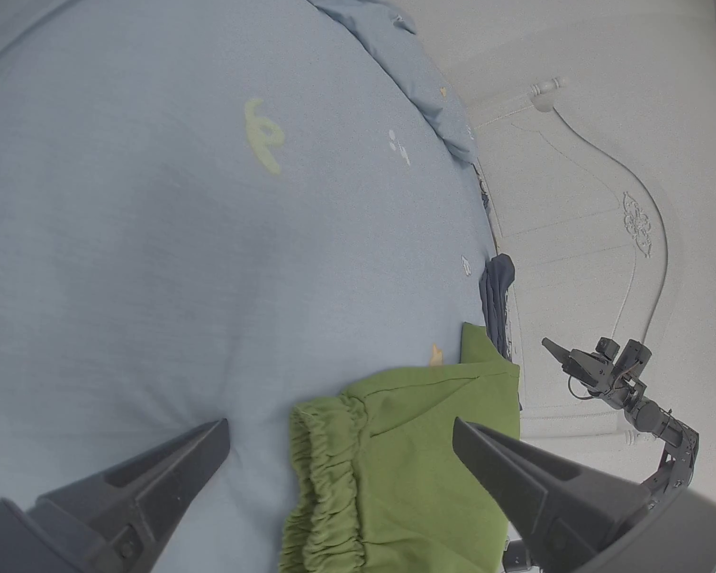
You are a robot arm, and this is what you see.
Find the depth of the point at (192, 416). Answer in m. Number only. 0.062
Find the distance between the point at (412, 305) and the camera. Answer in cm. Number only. 20.1
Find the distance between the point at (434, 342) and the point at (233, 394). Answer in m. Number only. 0.190
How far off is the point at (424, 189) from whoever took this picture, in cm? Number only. 30.6
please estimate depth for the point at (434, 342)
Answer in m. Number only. 0.225
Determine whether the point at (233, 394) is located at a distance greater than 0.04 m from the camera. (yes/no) yes
